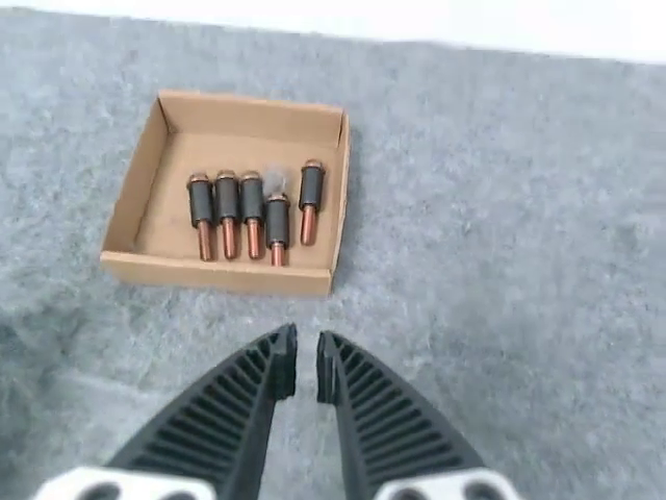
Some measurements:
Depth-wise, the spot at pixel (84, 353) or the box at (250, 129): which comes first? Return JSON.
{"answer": "spot at pixel (84, 353)"}
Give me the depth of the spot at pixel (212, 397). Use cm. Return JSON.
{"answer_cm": 9.6}
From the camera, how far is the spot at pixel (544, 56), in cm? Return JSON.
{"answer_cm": 50.1}
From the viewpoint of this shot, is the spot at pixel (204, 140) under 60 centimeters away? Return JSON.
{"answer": true}
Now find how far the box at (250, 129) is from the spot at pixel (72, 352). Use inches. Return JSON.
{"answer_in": 8.6}
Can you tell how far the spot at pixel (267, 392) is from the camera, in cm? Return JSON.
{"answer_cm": 10.4}
